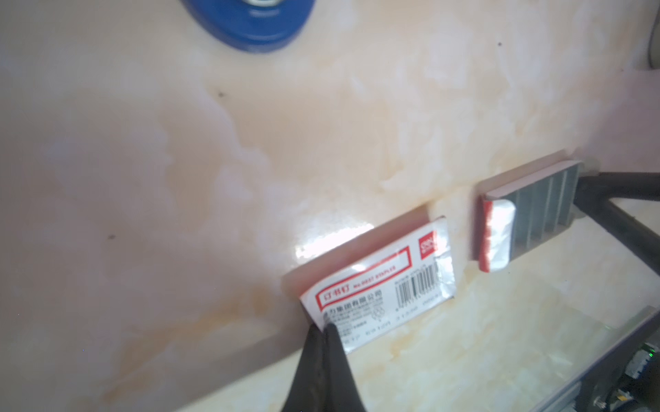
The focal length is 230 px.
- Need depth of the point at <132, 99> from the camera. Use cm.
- 5.8 cm.
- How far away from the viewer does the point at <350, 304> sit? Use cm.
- 9.3 cm.
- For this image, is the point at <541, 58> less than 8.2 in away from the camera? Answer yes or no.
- Yes.
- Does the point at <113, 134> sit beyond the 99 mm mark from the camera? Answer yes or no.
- No.
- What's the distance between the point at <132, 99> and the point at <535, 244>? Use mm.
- 190 mm.
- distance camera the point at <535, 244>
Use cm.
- 13.1 cm.
